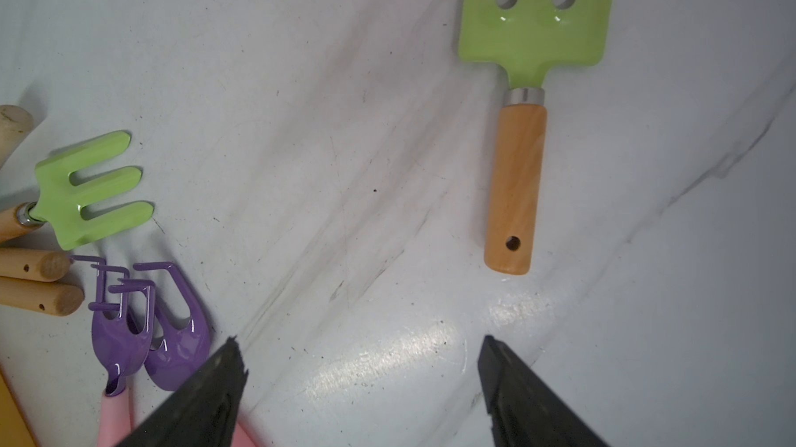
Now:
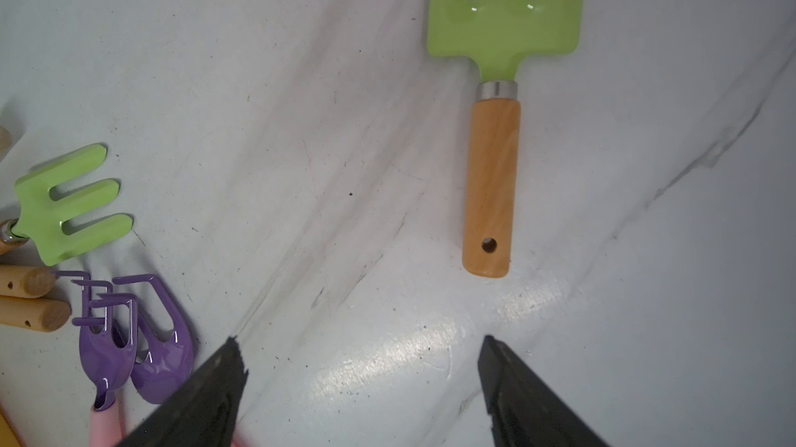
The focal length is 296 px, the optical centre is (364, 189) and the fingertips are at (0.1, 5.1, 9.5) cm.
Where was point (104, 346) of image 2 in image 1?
[117, 332]
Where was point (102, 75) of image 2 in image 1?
[129, 63]
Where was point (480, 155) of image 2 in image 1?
[507, 157]
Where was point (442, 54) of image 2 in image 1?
[471, 59]
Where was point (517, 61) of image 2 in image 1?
[544, 69]
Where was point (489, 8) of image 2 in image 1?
[519, 18]
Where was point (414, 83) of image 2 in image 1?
[442, 86]
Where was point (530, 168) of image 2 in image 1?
[552, 171]
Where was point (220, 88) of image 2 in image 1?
[250, 82]
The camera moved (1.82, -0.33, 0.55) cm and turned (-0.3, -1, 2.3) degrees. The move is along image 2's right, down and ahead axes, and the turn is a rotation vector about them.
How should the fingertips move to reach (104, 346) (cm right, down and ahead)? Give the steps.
Match in image 1: (117, 332)
Lens distortion: small
Without the rotation = (117, 332) rotated by (0.3, 1, -2.3) degrees = (132, 338)
Parallax in x = 132 - 104 = 28 px
Pixels from centre = 132 - 364 = -232 px
Depth = (focal length * move right - pixels from centre * move ahead) / parallax = (296 * 1.82 - (-232) * 0.55) / 28 = (538.72 - (-127.6)) / 28 = 666.32 / 28 = 23.8 cm
Right of the camera: about -20.9 cm
Down from the camera: about 11.8 cm
Offset = (right, down, depth) - fingertips = (-20.9, 11.8, 23.8) - (0.1, 5.1, 9.5) = (-21.0, 6.7, 14.3) cm
Is that point where the fingertips would close? no
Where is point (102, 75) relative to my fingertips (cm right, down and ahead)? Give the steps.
Match in image 1: (129, 63)
Lens distortion: small
Without the rotation = (129, 63) rotated by (0.3, 1, -2.3) degrees = (132, 72)
Parallax in x = 132 - 102 = 30 px
Pixels from centre = 132 - 364 = -232 px
Depth = (focal length * move right - pixels from centre * move ahead) / parallax = (296 * 1.82 - (-232) * 0.55) / 30 = (538.72 - (-127.6)) / 30 = 666.32 / 30 = 22.2 cm
Right of the camera: about -19.6 cm
Down from the camera: about -8.0 cm
Offset = (right, down, depth) - fingertips = (-19.6, -8.0, 22.2) - (0.1, 5.1, 9.5) = (-19.7, -13.1, 12.7) cm
Is that point where the fingertips would close? no
